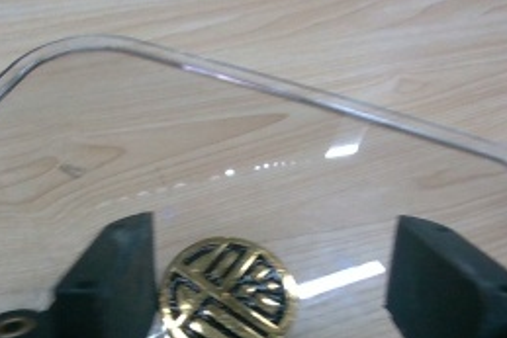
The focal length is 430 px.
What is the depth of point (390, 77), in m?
0.214
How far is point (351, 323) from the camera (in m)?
0.137
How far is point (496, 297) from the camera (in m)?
0.070
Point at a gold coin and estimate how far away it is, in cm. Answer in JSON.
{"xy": [228, 290], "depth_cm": 10.1}
